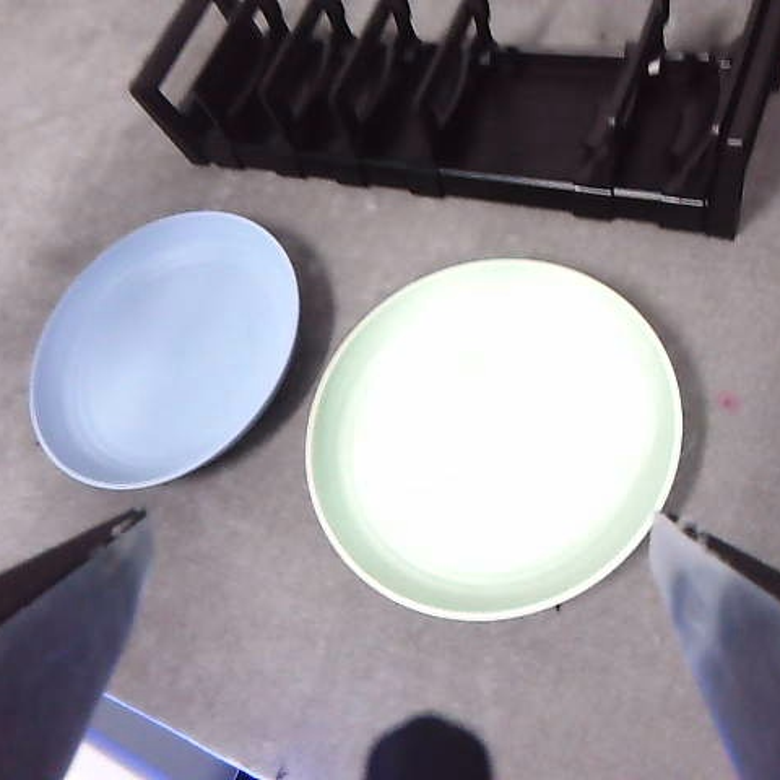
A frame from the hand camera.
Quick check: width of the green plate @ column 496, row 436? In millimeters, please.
201 millimeters.
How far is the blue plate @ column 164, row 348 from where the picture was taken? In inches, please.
19.6 inches.
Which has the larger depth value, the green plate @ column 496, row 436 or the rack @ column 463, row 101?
The rack.
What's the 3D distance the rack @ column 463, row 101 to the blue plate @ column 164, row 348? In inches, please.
10.3 inches.
